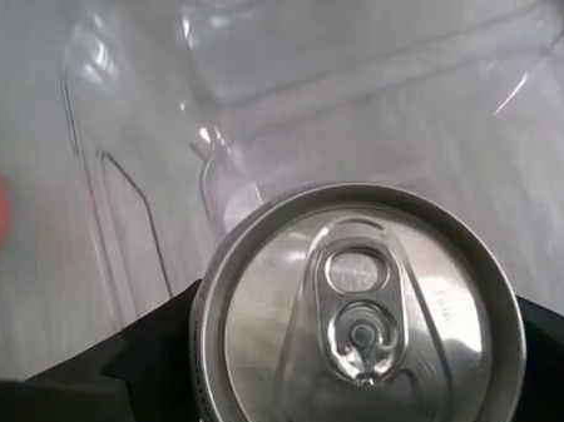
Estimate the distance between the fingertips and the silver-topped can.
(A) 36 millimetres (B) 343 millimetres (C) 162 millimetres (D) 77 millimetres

(A) 36 millimetres

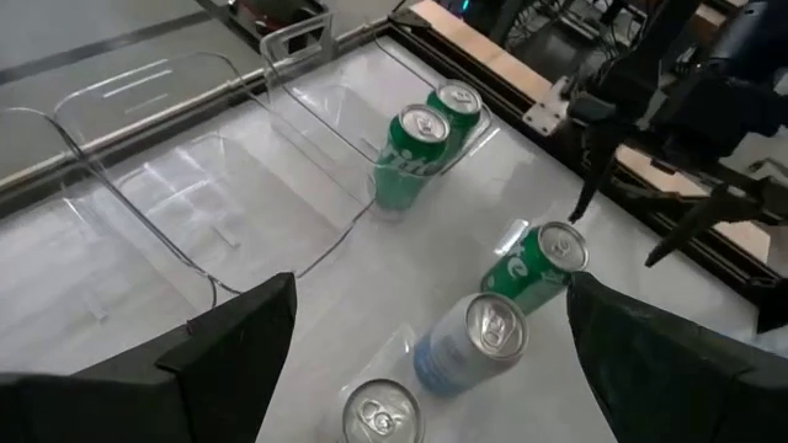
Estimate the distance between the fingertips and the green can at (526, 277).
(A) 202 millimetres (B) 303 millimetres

(B) 303 millimetres

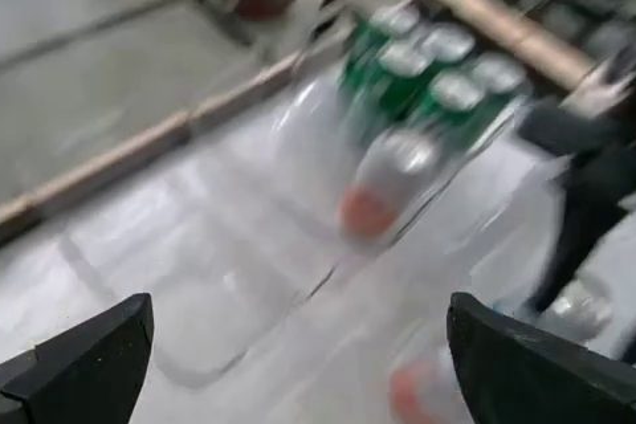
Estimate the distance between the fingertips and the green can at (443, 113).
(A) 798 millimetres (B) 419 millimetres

(B) 419 millimetres

